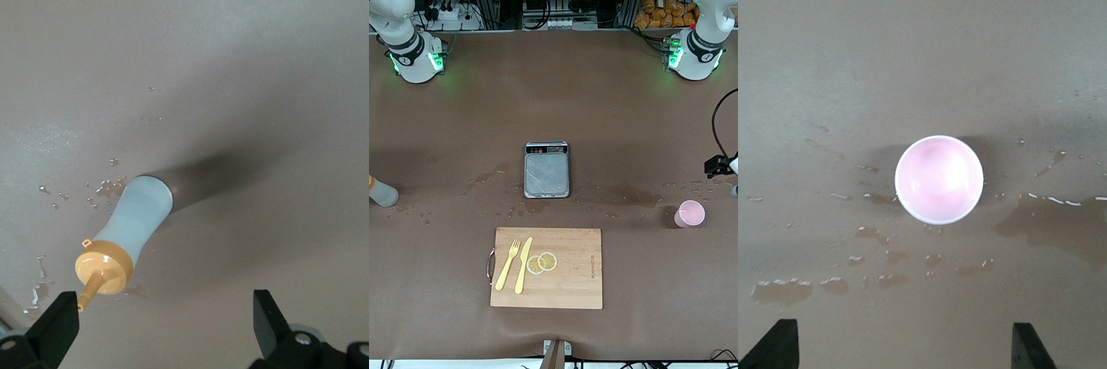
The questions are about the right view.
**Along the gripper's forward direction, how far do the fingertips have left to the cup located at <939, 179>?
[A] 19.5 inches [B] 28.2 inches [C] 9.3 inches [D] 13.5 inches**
C

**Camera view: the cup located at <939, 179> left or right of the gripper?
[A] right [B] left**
A

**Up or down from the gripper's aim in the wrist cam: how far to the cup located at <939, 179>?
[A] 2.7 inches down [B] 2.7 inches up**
B

